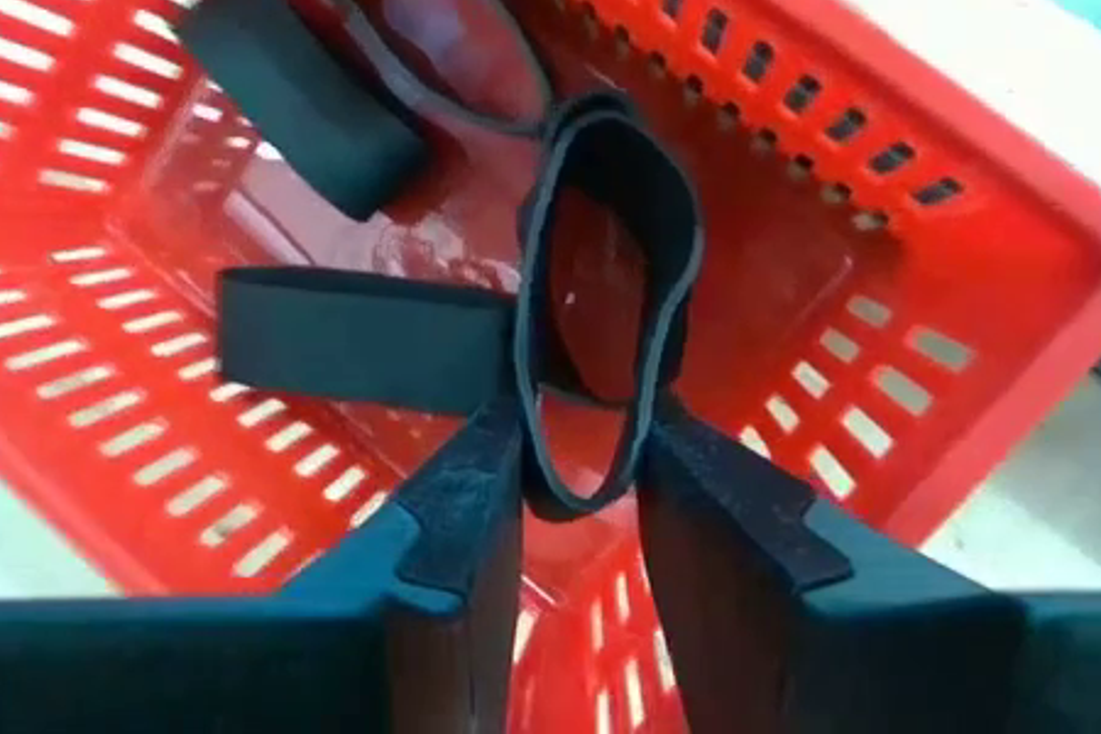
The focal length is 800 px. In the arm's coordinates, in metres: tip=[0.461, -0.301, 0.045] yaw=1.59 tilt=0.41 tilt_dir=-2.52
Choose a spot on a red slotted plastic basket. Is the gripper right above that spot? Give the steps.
Red slotted plastic basket: at (864, 294)
Spot straight below the gripper: (612, 397)
Offset right in the image: about 0.039 m
Offset up in the image: about 0.017 m
Image right, in the arm's axes = (cos(yaw), sin(yaw)) = (cos(1.59), sin(1.59)) = (-0.019, 1.000)
Image up, in the arm's axes = (-sin(yaw), cos(yaw)) = (-1.000, -0.019)
Move = offset right * image right + offset up * image up = 0.039 * (-0.019, 1.000) + 0.017 * (-1.000, -0.019) = (-0.018, 0.039) m
Goal = tip + move = (0.461, -0.301) + (-0.018, 0.039) = (0.443, -0.262) m
Length of the move = sqrt((-0.018)^2 + 0.039^2) = 0.043 m
Lined up (within 0.02 m)? 0.043 >= 0.02, so no
